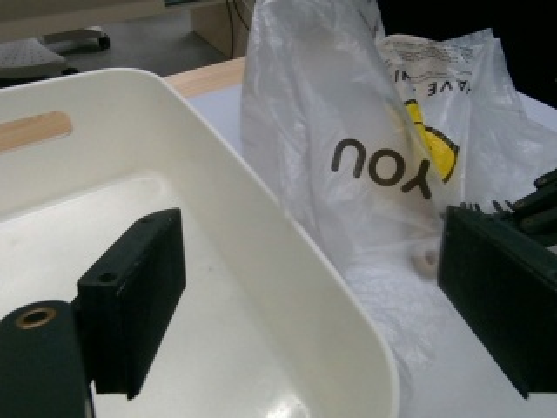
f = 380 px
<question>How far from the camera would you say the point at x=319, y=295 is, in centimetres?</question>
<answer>16.7</answer>
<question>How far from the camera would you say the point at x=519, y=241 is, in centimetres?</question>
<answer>8.1</answer>
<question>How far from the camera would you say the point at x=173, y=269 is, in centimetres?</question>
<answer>8.8</answer>
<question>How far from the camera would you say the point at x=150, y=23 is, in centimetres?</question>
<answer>201.7</answer>
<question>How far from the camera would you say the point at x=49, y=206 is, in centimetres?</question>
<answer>28.8</answer>
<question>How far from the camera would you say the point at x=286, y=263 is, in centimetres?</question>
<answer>18.7</answer>
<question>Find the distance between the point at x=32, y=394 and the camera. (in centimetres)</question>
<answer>4.7</answer>
